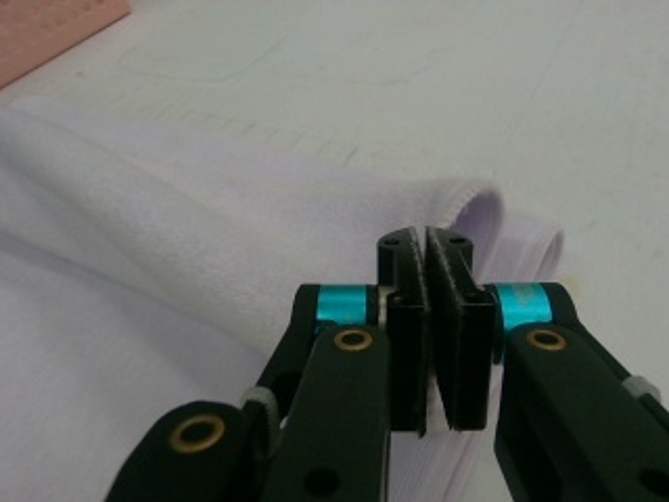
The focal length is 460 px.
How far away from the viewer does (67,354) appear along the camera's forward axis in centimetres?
20.5

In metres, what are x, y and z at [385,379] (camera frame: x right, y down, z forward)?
(0.007, 0.017, 0.061)

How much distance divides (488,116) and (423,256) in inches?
6.63

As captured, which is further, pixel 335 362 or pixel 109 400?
pixel 109 400

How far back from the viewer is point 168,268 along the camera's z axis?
6.98 inches

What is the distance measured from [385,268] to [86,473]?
5.53 inches

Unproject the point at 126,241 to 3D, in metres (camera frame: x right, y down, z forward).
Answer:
(-0.081, -0.004, 0.185)

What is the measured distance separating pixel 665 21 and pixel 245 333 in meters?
0.310

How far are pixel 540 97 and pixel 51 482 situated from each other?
282 millimetres

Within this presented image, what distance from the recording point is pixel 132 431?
17.3 centimetres

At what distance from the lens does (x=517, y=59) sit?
0.273 m

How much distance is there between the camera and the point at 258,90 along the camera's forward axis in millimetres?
317

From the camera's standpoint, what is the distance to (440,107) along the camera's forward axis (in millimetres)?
258

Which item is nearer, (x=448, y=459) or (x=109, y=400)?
(x=448, y=459)

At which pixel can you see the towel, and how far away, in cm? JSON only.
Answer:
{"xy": [88, 260], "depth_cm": 22.0}

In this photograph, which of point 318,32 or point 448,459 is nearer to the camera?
point 448,459

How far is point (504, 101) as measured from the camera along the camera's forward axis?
0.815ft

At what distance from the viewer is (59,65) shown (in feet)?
1.395
